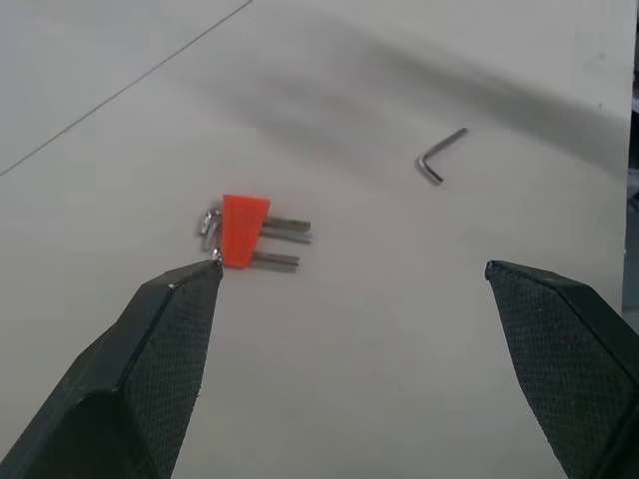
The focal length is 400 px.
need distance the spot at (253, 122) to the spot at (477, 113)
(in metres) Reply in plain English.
About 0.196 meters apart.
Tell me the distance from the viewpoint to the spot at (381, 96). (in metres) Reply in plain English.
It's roughly 0.334 meters from the lens.
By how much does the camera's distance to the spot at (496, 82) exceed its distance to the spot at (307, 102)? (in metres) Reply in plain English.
Estimated 0.066 meters.
